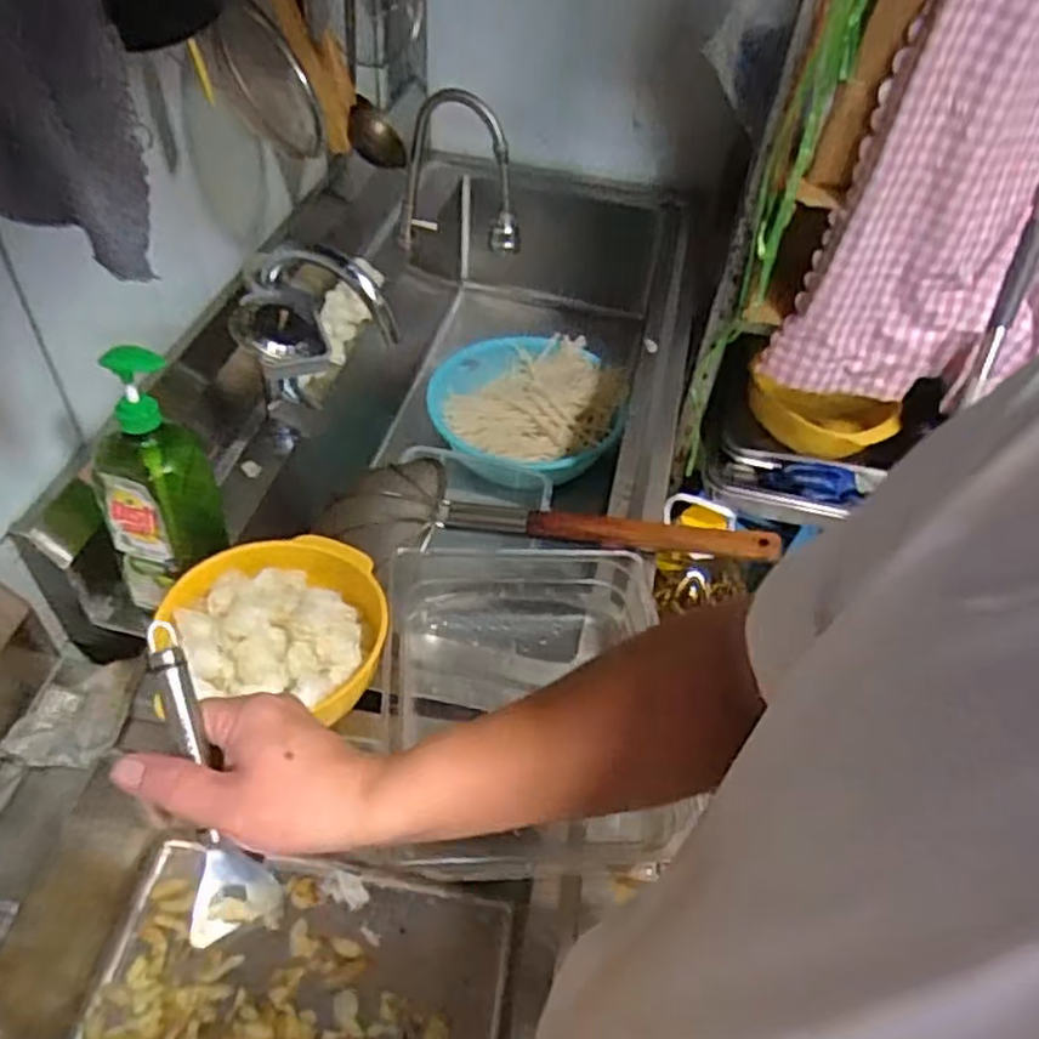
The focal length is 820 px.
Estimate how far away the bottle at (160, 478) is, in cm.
75.5
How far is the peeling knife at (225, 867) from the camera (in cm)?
45.7
